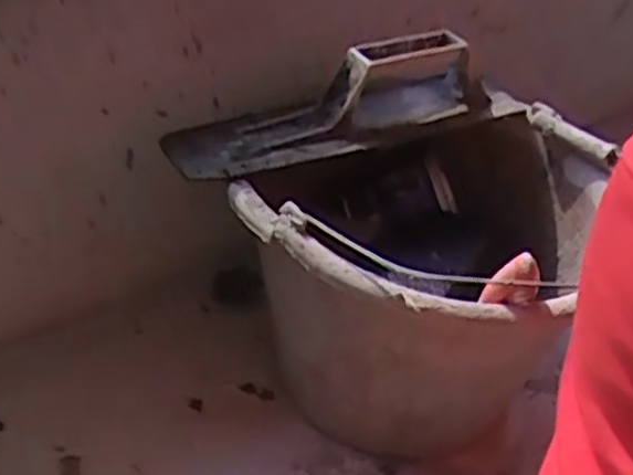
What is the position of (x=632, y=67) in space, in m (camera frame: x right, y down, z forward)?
(0.407, -0.218, 0.994)

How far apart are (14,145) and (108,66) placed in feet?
0.522

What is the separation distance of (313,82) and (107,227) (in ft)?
0.753

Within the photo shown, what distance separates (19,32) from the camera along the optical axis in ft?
1.633

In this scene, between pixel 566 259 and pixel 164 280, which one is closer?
pixel 566 259

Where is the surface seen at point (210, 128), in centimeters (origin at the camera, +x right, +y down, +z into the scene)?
(-7.4, -7.6, 55.0)

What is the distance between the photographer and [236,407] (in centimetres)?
61.7

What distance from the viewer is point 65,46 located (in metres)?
0.446

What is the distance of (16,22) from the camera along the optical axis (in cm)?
47.5

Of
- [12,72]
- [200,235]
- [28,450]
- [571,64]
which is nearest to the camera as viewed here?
[12,72]

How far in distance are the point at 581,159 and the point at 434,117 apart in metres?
0.113

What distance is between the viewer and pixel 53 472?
555 mm

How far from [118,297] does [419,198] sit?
28.0 cm

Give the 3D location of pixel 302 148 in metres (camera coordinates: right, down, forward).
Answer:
(-0.010, -0.062, 0.546)

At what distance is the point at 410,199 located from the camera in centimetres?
60.6

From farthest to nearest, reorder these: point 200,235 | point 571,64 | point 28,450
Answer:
point 571,64, point 200,235, point 28,450

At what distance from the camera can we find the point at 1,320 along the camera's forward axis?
66.6 cm

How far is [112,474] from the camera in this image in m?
0.554

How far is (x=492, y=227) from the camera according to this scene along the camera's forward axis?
63.2cm

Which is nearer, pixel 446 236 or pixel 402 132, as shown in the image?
pixel 402 132

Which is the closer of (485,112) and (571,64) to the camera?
(485,112)

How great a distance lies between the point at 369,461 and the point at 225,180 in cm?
23.4

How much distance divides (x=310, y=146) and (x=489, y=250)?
0.187 metres
